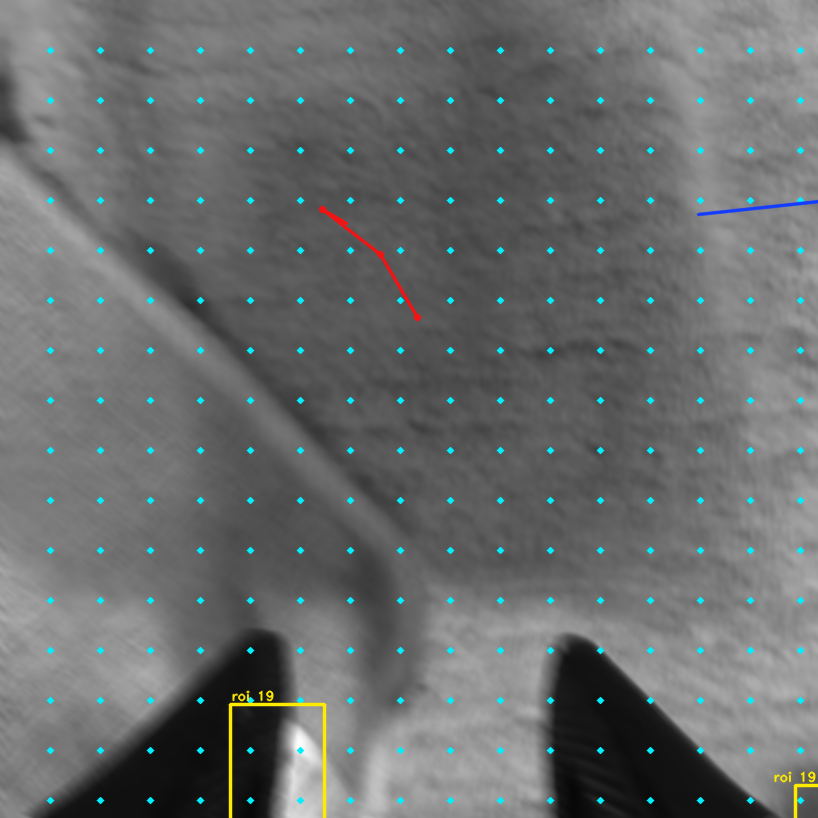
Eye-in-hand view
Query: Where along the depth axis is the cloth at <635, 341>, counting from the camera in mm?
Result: 119
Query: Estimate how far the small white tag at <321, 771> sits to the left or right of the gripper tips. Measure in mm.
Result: left by 15
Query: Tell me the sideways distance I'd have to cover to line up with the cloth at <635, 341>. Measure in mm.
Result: right by 36
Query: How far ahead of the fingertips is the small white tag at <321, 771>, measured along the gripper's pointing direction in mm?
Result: 16
